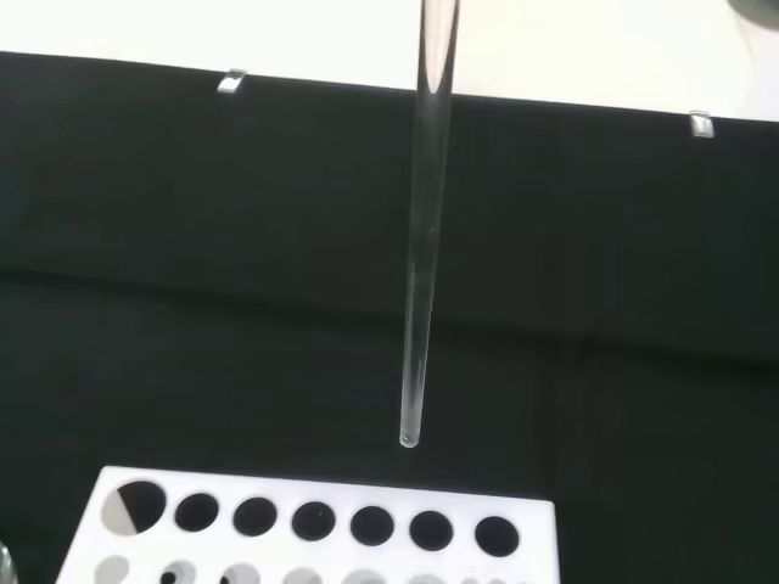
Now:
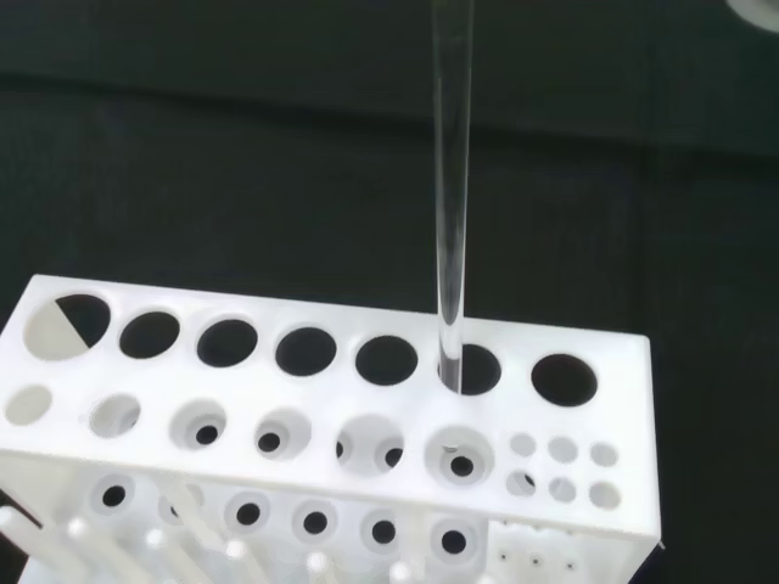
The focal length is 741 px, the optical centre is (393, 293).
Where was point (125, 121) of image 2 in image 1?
[139, 313]
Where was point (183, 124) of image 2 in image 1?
[187, 315]
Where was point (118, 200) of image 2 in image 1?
[137, 382]
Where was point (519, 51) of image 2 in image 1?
[453, 250]
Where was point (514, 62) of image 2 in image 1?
[450, 259]
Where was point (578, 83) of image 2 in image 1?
[500, 277]
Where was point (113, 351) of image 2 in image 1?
[171, 525]
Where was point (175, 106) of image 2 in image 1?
[180, 299]
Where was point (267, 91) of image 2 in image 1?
[255, 285]
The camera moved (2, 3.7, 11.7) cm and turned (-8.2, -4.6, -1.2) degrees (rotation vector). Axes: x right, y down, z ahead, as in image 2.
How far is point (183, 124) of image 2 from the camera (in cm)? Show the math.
Match in image 1: (187, 315)
Lens distortion: small
Without the rotation = (187, 315) rotated by (8.2, 4.6, 1.2) degrees = (250, 205)
Disparity in y = 205 - 124 = 81 px
Pixels from centre = 205 - 293 = -88 px
Depth = (focal length * move down - pixels from centre * move ahead) / disparity = (741 * 3.7 - (-88) * 11.7) / 81 = (2741.7 - (-1029.6)) / 81 = 3771.3 / 81 = 46.6 cm
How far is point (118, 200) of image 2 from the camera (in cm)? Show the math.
Match in image 1: (137, 382)
Lens distortion: small
Without the rotation = (137, 382) rotated by (8.2, 4.6, 1.2) degrees = (203, 270)
Disparity in x = 203 - 118 = 85 px
Pixels from centre = 203 - 393 = -190 px
Depth = (focal length * move right - pixels from centre * move ahead) / disparity = (741 * 2 - (-190) * 11.7) / 85 = (1482 - (-2223)) / 85 = 3705 / 85 = 43.6 cm
